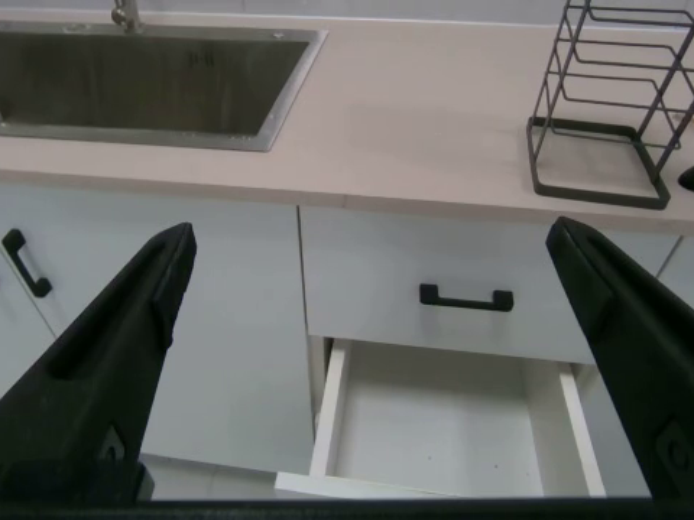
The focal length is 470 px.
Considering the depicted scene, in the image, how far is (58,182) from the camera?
1.518ft

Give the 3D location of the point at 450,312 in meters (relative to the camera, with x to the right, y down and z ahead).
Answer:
(0.118, 0.061, 0.543)

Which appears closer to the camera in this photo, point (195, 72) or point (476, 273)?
point (476, 273)

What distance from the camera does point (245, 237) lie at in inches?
19.72

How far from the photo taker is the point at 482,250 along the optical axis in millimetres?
479

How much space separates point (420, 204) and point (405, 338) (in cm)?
20.7

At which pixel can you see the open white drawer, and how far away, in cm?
[451,426], 68.9 cm

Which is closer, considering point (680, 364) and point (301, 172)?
point (680, 364)

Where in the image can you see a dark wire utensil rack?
[632, 87]

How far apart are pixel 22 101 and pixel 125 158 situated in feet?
1.983

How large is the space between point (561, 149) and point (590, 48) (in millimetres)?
417

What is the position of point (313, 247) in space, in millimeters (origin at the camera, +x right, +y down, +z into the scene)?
(-36, -12, 500)

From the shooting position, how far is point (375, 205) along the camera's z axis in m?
0.439

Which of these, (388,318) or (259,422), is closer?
(388,318)

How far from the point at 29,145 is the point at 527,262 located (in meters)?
0.537

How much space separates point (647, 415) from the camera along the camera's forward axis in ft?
0.297

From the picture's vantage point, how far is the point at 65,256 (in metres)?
0.554

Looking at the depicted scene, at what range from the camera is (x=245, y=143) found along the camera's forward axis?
0.505 meters

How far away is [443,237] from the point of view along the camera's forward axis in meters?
0.474
